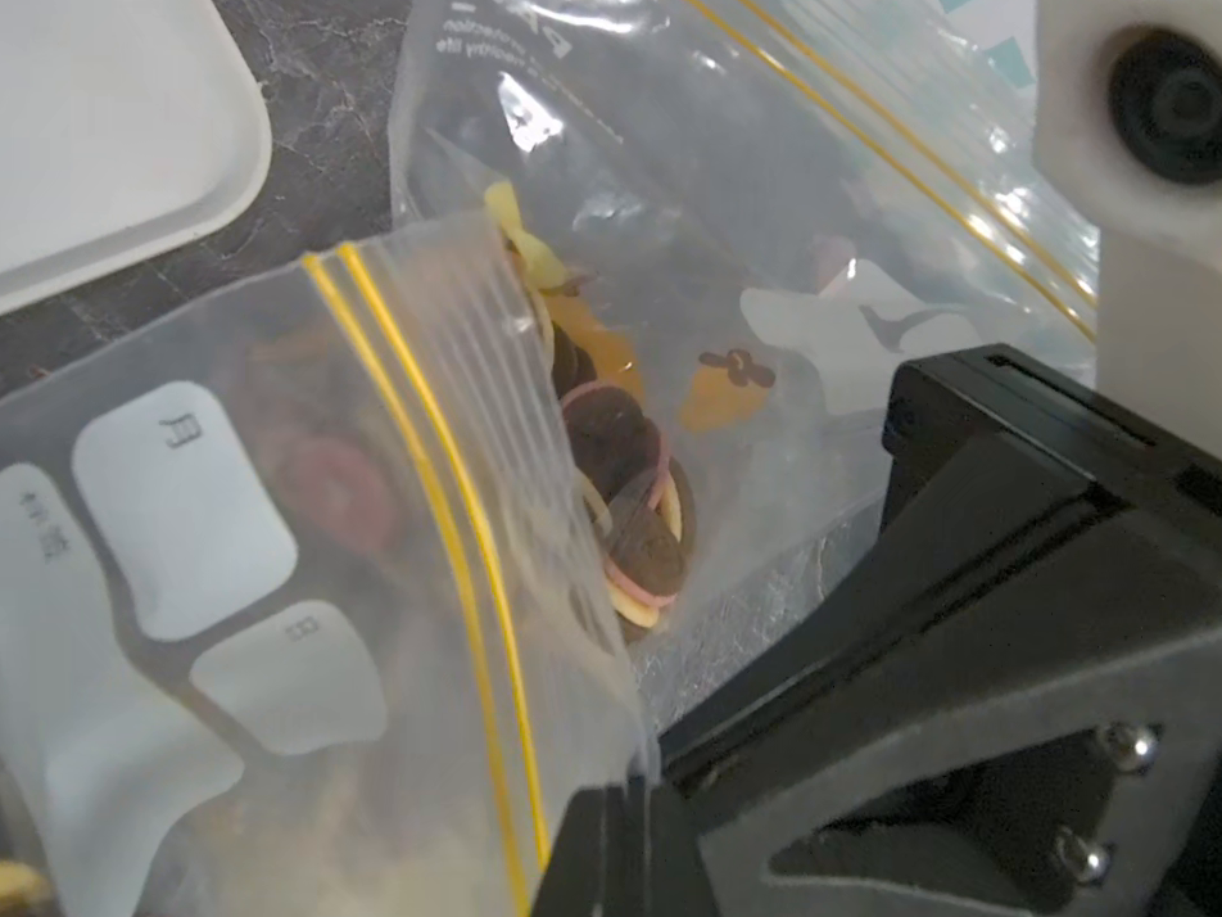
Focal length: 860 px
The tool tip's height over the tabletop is 0.141 meters.
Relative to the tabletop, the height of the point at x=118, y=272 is 0.000 meters.
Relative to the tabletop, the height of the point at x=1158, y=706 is 0.183 meters.
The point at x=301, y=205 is 0.000 meters above the tabletop.
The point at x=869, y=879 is 0.146 meters above the tabletop.
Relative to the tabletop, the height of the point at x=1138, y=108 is 0.203 meters.
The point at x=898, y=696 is 0.160 meters above the tabletop.
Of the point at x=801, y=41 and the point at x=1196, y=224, the point at x=1196, y=224 is higher.
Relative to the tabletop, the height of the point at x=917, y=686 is 0.162 meters.
